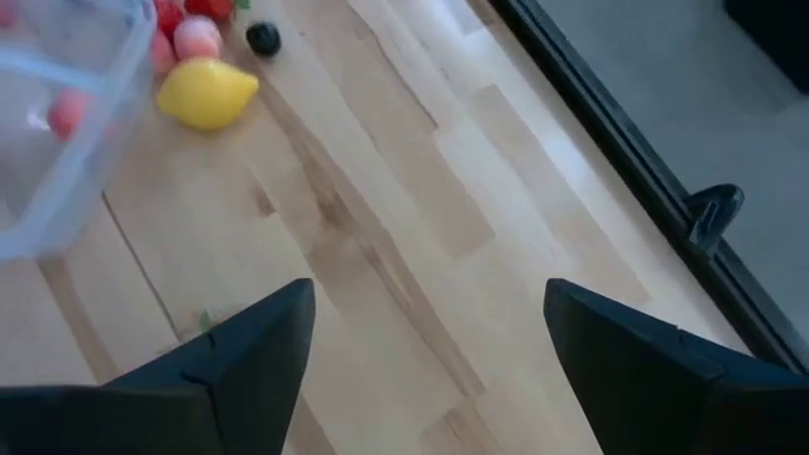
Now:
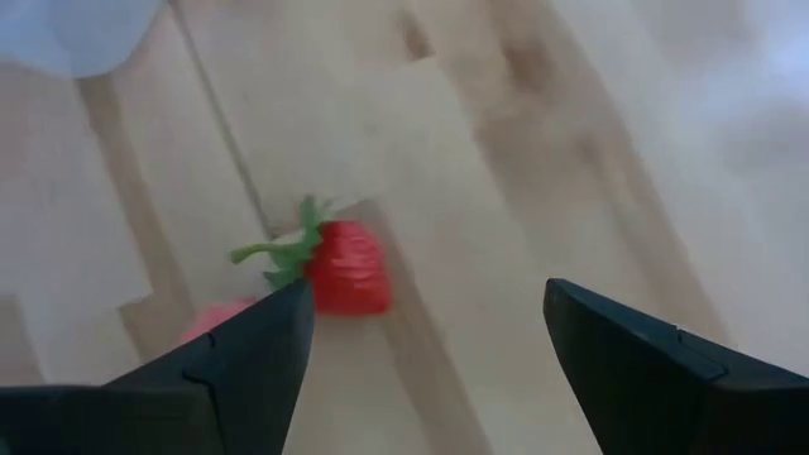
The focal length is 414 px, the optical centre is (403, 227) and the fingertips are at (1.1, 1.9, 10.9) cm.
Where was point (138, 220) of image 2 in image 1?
[85, 340]
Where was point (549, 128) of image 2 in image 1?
[348, 246]
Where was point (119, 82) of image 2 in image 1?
[69, 257]
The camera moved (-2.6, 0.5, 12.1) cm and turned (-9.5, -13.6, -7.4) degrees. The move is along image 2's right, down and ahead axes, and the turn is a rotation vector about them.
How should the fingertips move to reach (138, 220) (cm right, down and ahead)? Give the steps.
Same point in image 1: (85, 340)
Lens distortion: small
With the camera's turn undone = (85, 340) rotated by (9.5, 13.6, 7.4) degrees = (218, 229)
Disparity in x = 218 - 138 = 80 px
Pixels from centre = 218 - 403 = -185 px
Depth = (focal length × move right - pixels from centre × move ahead) / disparity = (414 × (-2.6) - (-185) × 12.1) / 80 = (-1076.4 - (-2238.5)) / 80 = 1162.1 / 80 = 14.5 cm
Right of the camera = (x - centre x) × depth / focal length = (138 - 403) × 14.5 / 414 = -9.3 cm
Down from the camera = (y - centre y) × depth / focal length = (220 - 227) × 14.5 / 414 = -0.2 cm
Offset = (right, down, depth) - fingertips = (-9.3, -0.2, 14.5) - (1.1, 1.9, 10.9) = (-10.4, -2.1, 3.6) cm
Between the fingers? no
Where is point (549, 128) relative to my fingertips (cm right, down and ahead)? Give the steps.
Same point in image 1: (348, 246)
Lens distortion: small
With the camera's turn undone = (348, 246) rotated by (9.5, 13.6, 7.4) degrees = (449, 176)
Disparity in x = 449 - 549 = -100 px
Pixels from centre = 449 - 403 = 46 px
Depth = (focal length × move right - pixels from centre × move ahead) / disparity = (414 × (-2.6) - 46 × 12.1) / (-100) = (-1076.4 - 556.6) / (-100) = -1633 / (-100) = 16.3 cm
Right of the camera = (x - centre x) × depth / focal length = (549 - 403) × 16.3 / 414 = 5.7 cm
Down from the camera = (y - centre y) × depth / focal length = (128 - 227) × 16.3 / 414 = -3.9 cm
Offset = (right, down, depth) - fingertips = (5.7, -3.9, 16.3) - (1.1, 1.9, 10.9) = (4.6, -5.8, 5.4) cm
Between the fingers? no
